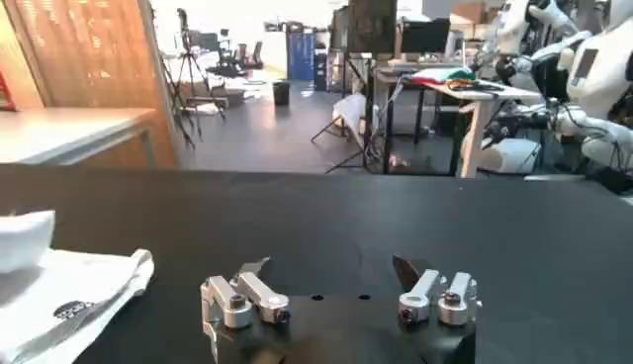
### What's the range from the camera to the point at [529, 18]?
8 ft.

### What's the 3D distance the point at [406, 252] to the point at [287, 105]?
17 ft.

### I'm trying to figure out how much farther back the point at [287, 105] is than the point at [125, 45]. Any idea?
14 ft.

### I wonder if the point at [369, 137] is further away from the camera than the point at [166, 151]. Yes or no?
Yes.

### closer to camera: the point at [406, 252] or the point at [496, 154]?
The point at [406, 252].

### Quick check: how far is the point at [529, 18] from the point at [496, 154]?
4 ft.

